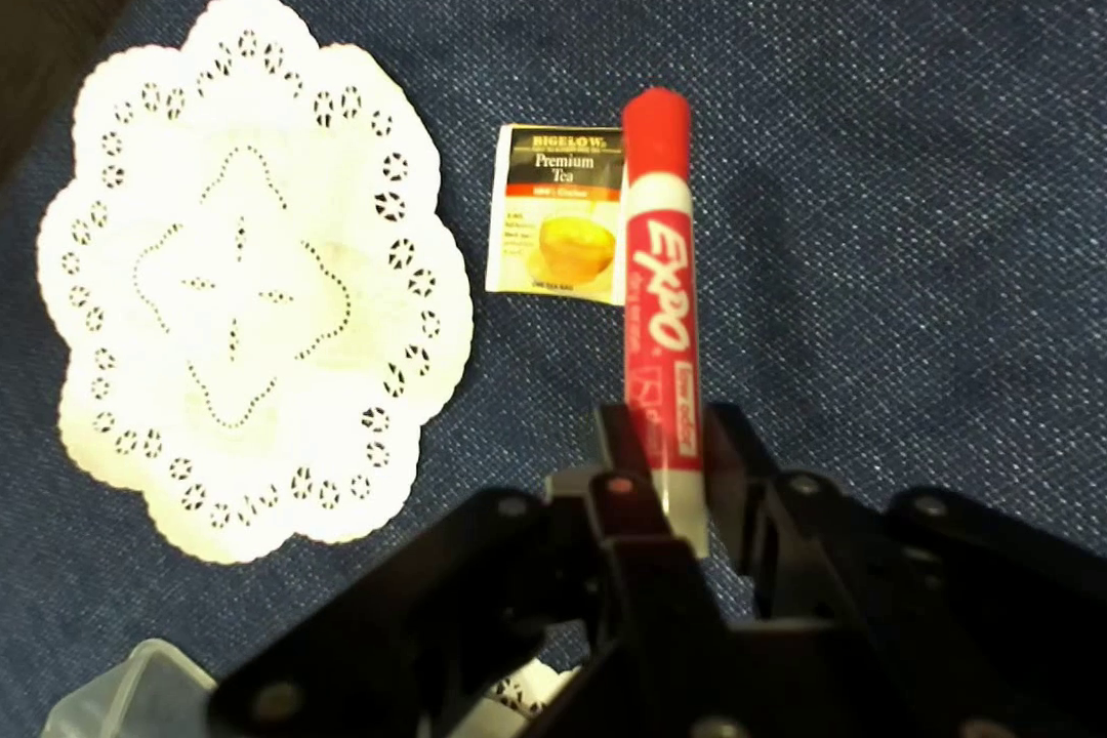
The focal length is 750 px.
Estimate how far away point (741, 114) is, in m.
0.254
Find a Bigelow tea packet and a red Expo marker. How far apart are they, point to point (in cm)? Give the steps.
Bigelow tea packet: at (557, 216), depth ≈ 27.9 cm
Red Expo marker: at (662, 298), depth ≈ 17.8 cm
Offset in the image plane ≈ 4.5 cm
Depth offset = 27.9 - 17.8 = 10.1 cm
Total distance = sqrt(offset in the image plane^2 + depth offset^2) = sqrt(4.5^2 + 10.1^2) = 11.1 cm
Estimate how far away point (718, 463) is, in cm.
14.8
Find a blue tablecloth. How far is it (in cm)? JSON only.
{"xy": [912, 246], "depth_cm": 23.9}
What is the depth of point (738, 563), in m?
0.140
